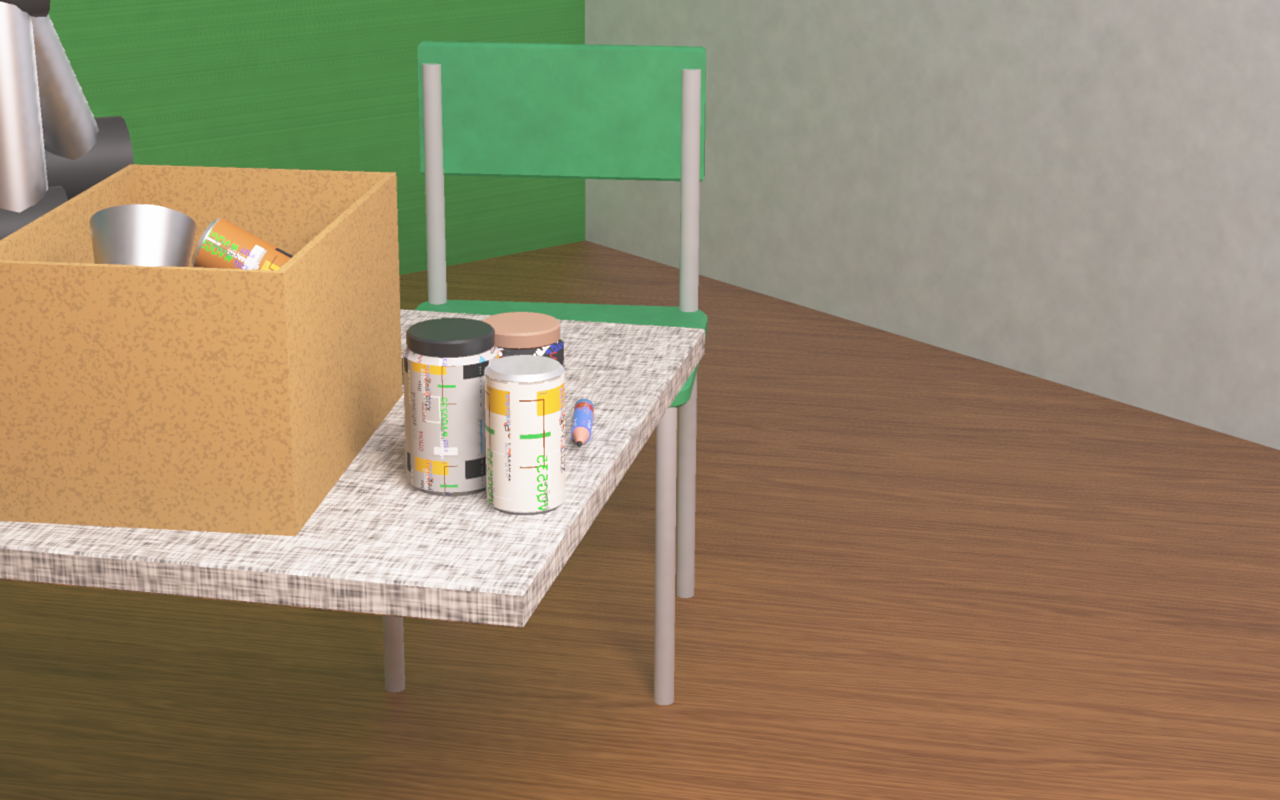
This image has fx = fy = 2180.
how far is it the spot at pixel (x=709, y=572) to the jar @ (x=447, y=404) Between the spot at pixel (x=709, y=572) and the jar @ (x=447, y=404), the distance is 1.70m.
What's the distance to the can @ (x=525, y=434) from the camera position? The range from the camera to the can @ (x=525, y=434) is 1.79m.
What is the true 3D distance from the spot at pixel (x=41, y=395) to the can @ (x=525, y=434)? A straight line from the spot at pixel (x=41, y=395) to the can @ (x=525, y=434) would be 0.39m long.
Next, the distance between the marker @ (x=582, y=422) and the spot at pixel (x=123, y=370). Taking depth into account, the marker @ (x=582, y=422) and the spot at pixel (x=123, y=370) are 0.44m apart.
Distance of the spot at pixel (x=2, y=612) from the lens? The spot at pixel (x=2, y=612) appears at a camera distance of 3.32m.
